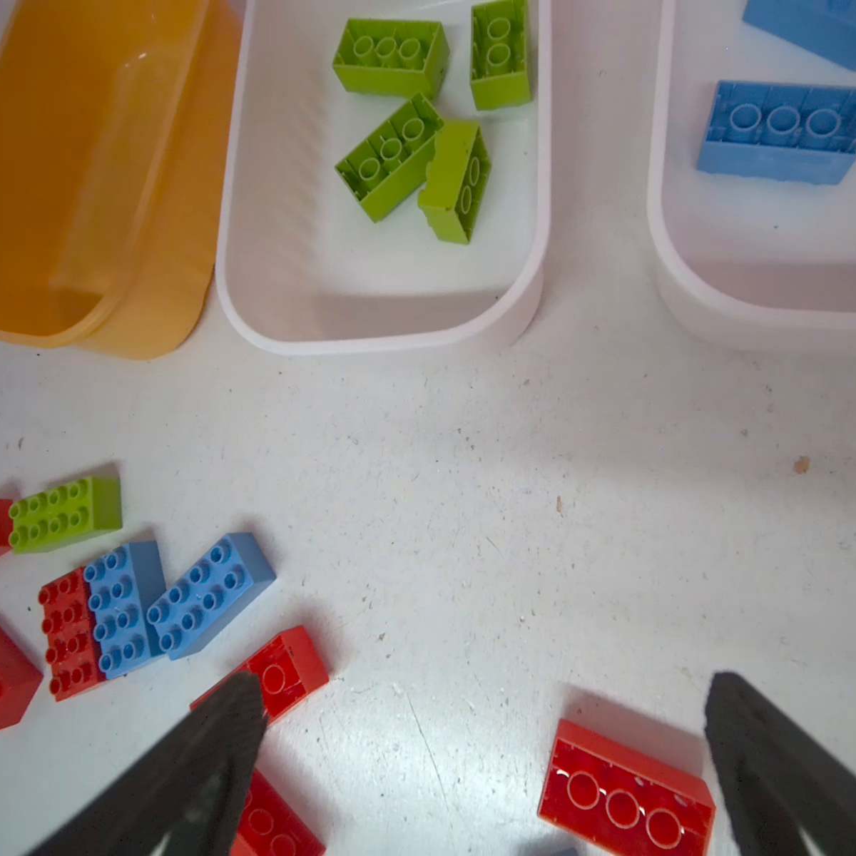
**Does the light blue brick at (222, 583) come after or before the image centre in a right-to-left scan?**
After.

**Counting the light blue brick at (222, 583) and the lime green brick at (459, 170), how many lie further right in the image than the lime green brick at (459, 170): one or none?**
None.

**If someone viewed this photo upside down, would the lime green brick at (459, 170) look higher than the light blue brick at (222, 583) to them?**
No.

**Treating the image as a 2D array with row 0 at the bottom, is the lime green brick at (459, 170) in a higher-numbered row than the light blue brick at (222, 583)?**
Yes.

